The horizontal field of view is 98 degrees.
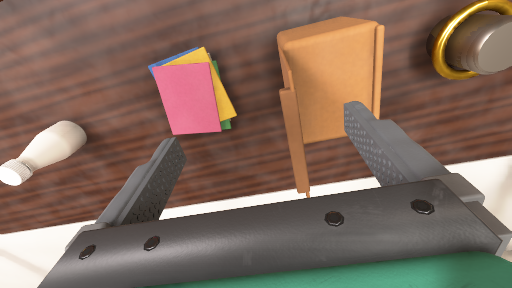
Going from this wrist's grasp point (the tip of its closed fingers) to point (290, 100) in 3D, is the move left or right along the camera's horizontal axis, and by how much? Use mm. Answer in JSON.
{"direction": "right", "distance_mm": 22}

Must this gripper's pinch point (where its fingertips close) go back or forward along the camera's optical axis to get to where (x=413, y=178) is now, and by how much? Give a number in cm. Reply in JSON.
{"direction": "back", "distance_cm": 7.4}

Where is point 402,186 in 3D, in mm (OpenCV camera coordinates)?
(39, 11, 61)

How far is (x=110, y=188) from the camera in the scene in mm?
507

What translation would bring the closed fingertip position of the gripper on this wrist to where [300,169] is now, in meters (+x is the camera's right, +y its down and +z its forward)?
(0.036, 0.029, 0.040)

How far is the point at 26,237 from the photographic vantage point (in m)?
0.598

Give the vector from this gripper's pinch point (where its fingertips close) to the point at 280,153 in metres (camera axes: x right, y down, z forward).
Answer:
(0.047, 0.026, 0.297)

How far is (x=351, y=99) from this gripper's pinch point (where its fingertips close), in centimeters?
16.2

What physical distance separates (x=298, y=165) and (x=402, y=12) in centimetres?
29.6

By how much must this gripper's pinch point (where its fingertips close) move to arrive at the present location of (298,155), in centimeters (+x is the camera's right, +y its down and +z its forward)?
(3.3, 1.7, 3.3)

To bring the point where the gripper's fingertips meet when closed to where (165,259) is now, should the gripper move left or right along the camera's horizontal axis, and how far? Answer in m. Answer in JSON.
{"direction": "left", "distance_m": 0.025}

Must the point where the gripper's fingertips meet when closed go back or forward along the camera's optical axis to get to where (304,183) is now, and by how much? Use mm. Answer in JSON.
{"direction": "forward", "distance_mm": 48}

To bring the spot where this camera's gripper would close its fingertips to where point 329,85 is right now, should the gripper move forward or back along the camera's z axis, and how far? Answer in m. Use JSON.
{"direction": "forward", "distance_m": 0.103}

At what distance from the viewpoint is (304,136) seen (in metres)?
0.290

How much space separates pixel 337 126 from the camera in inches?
11.10

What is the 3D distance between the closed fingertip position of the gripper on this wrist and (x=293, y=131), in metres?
0.034

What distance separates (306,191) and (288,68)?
110 millimetres

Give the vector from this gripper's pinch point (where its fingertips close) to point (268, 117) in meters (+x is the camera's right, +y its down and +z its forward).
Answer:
(0.021, -0.041, 0.256)

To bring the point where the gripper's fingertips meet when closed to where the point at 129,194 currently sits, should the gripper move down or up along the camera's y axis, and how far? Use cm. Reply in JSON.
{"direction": "down", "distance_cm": 3.1}
